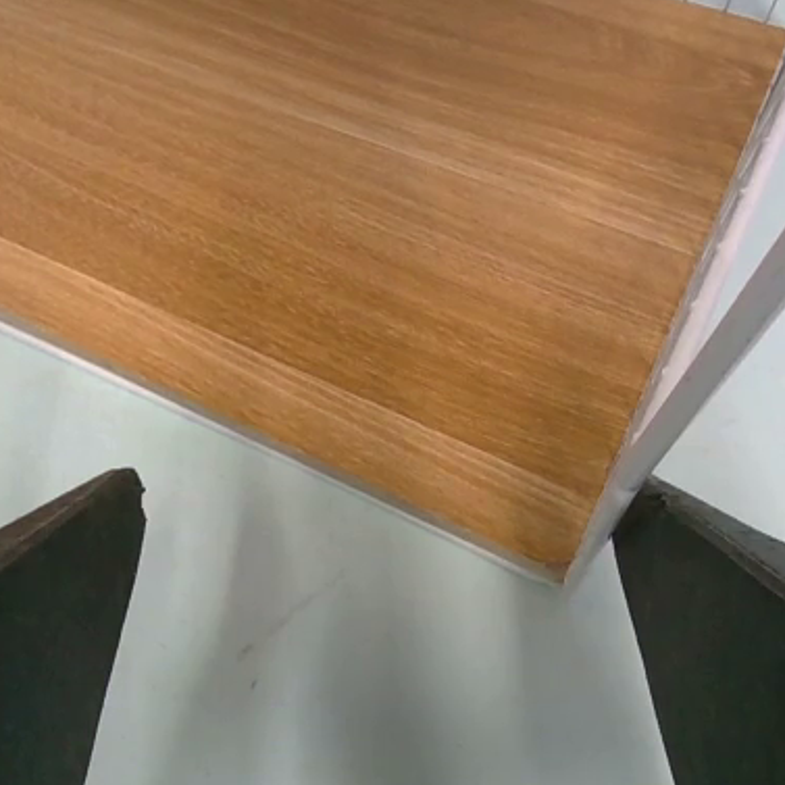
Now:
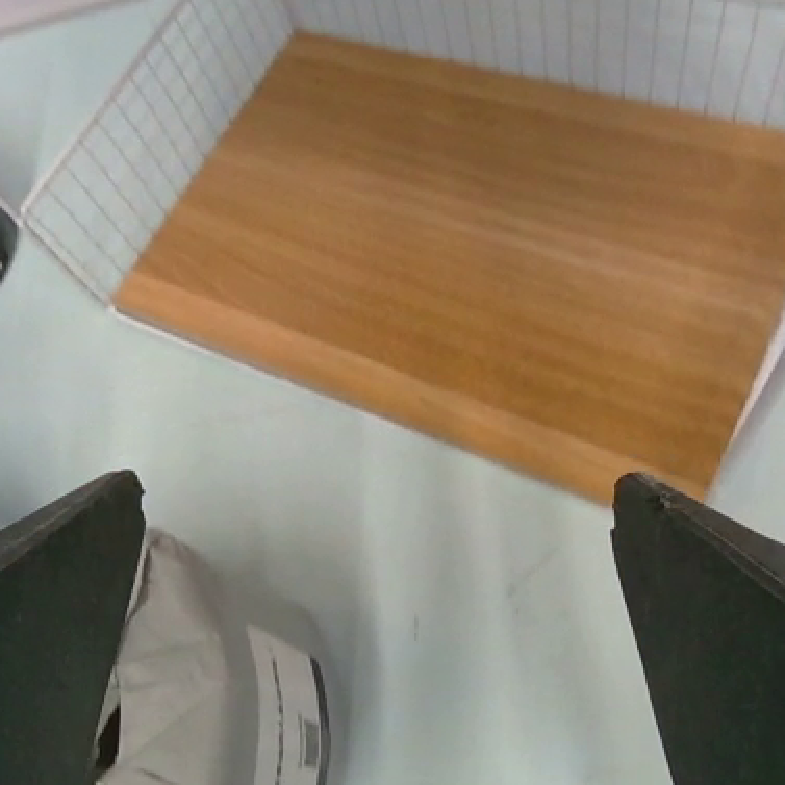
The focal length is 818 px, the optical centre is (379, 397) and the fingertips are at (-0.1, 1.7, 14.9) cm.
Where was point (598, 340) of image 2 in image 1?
[440, 268]
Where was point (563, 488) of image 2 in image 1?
[364, 485]
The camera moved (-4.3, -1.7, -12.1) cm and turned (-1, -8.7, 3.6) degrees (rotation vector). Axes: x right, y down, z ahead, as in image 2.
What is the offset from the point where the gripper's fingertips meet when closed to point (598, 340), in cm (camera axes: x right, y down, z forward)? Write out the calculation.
In image 1: (440, 268)
Lens distortion: small
Without the rotation = (440, 268) rotated by (1, 8.7, -3.6) degrees = (559, 243)
Disparity in y = 243 - 340 = -97 px
Pixels from centre = 243 - 397 = -154 px
Depth = (focal length × move down - pixels from centre × move ahead) / disparity = (818 × (-1.7) - (-154) × (-12.1)) / (-97) = (-1390.6 - 1863.4) / (-97) = -3254 / (-97) = 33.5 cm
Right of the camera = (x - centre x) × depth / focal length = (598 - 379) × 33.5 / 818 = 9.0 cm
Down from the camera = (y - centre y) × depth / focal length = (340 - 397) × 33.5 / 818 = -2.3 cm
Offset = (right, down, depth) - fingertips = (9.0, -2.3, 33.5) - (-0.1, 1.7, 14.9) = (9.1, -4.0, 18.6) cm
Is that point where the fingertips would close? no
